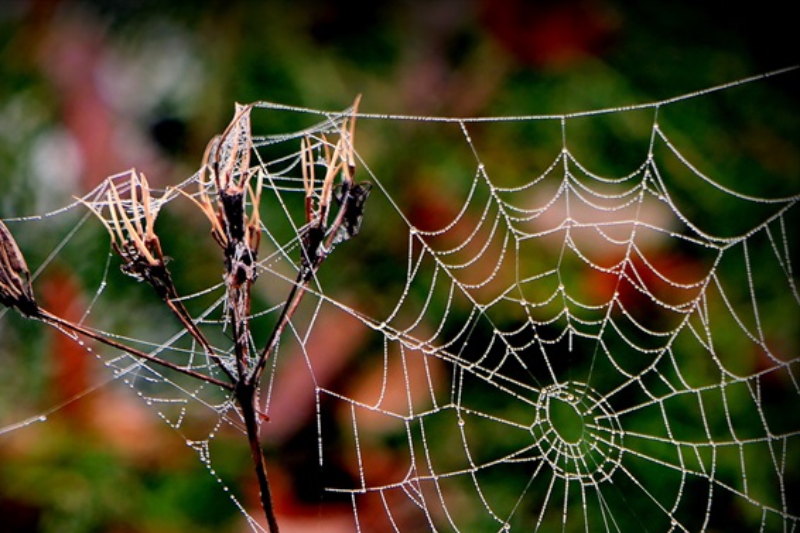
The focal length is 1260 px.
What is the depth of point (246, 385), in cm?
22.1
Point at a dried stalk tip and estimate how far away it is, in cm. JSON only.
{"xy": [134, 232], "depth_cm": 21.8}
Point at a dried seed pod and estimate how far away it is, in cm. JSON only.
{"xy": [0, 263], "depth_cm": 22.5}
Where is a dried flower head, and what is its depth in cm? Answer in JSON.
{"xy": [232, 197], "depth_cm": 21.7}
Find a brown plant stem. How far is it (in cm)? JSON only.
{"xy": [125, 348], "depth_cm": 22.0}
